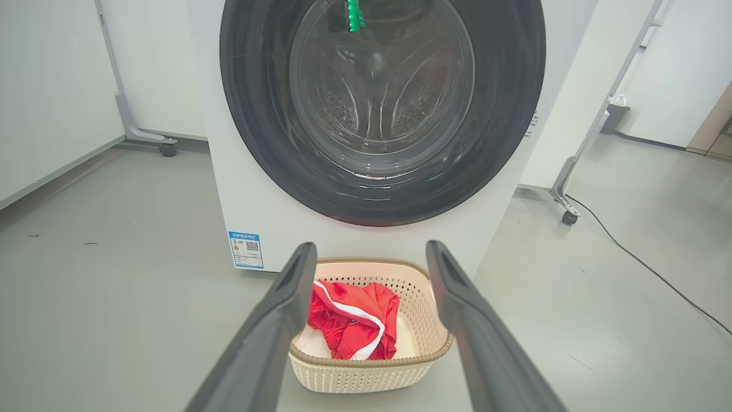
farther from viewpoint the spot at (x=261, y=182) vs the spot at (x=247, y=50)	the spot at (x=261, y=182)
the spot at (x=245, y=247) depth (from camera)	54.7 cm
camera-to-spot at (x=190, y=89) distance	89.0 cm
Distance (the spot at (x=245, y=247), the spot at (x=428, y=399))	42.1 cm
